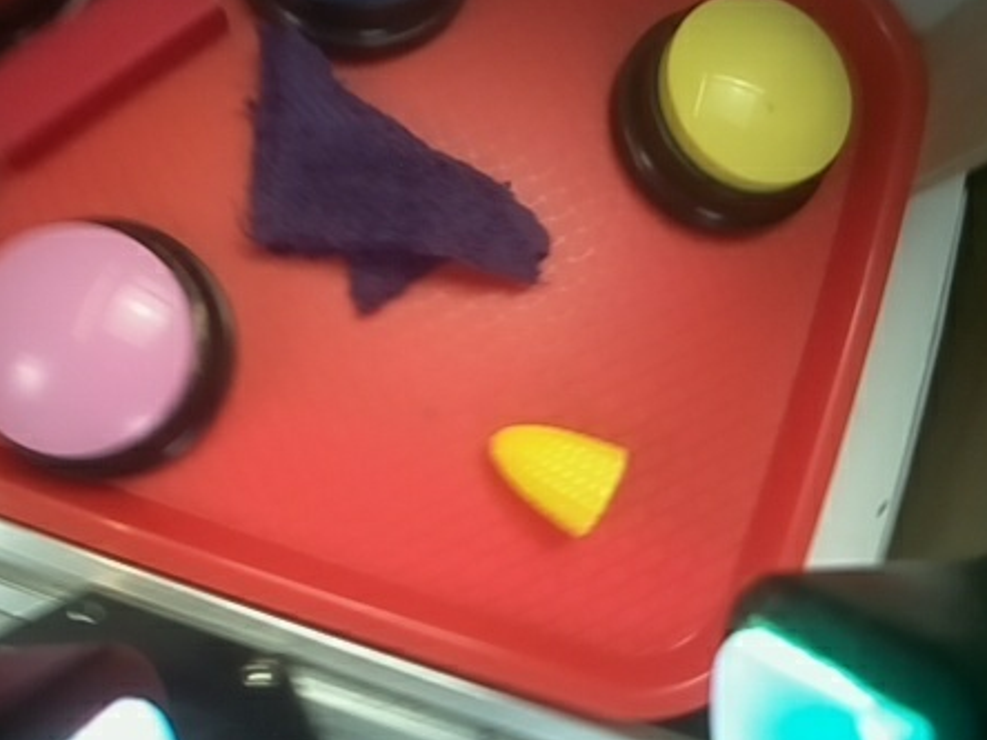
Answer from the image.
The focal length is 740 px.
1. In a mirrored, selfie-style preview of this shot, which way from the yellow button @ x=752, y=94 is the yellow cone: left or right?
right
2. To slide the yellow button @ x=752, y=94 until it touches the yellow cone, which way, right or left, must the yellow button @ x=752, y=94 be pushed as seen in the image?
left
